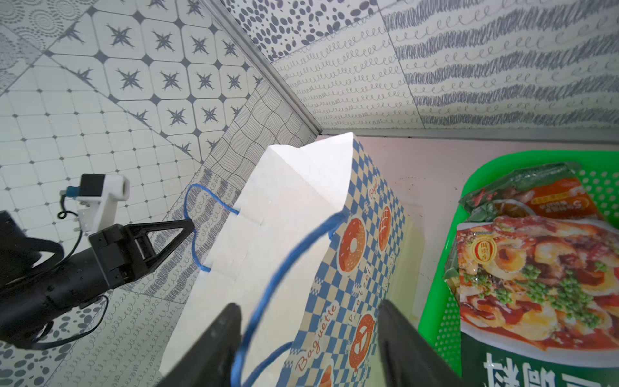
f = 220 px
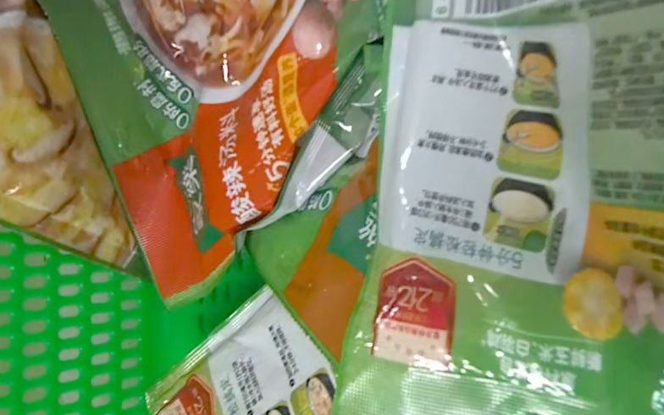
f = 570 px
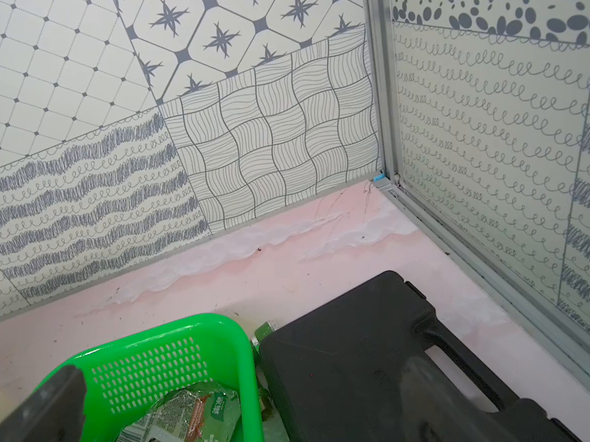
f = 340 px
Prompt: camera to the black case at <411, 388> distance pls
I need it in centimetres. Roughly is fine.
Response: 10 centimetres.

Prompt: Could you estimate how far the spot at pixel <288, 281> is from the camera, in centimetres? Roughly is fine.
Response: Depth: 55 centimetres.

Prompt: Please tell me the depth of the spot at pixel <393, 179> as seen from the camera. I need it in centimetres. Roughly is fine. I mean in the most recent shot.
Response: Approximately 73 centimetres.

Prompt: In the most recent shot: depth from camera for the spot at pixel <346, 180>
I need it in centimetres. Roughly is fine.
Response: Approximately 73 centimetres.

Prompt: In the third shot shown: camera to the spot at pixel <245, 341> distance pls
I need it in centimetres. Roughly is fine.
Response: Depth: 36 centimetres.

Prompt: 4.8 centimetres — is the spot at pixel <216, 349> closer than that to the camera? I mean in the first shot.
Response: no

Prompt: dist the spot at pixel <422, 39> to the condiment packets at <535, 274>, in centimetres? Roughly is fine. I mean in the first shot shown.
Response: Looks like 35 centimetres.

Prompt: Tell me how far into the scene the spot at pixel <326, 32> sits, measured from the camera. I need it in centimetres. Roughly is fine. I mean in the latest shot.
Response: Estimated at 57 centimetres.

